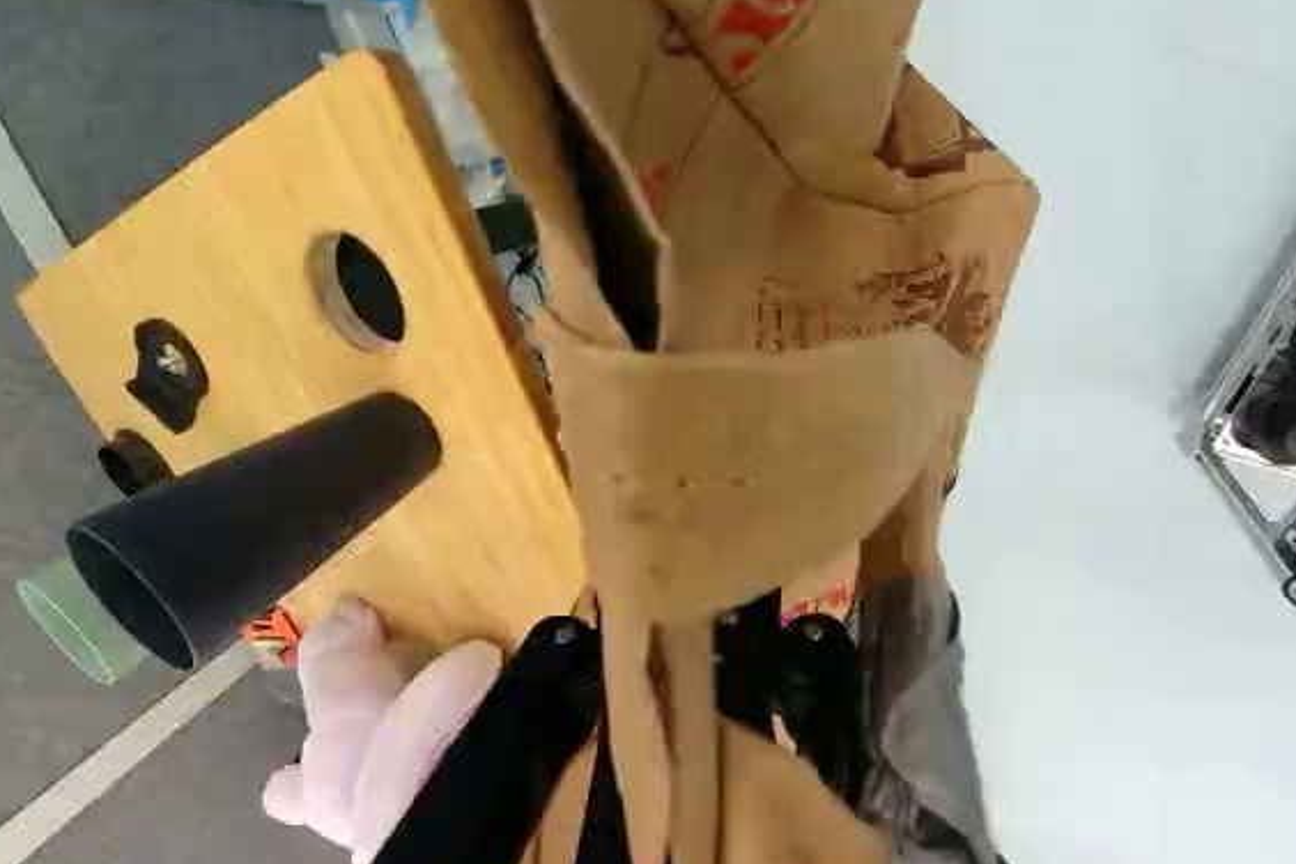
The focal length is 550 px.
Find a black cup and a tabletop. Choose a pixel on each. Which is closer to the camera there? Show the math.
Black cup: pixel (258, 525), depth ≈ 27.1 cm
Tabletop: pixel (474, 492), depth ≈ 39.0 cm
Depths: 27.1 < 39.0
Answer: black cup
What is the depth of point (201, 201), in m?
0.36
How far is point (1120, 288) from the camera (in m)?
0.79
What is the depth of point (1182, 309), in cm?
76.8
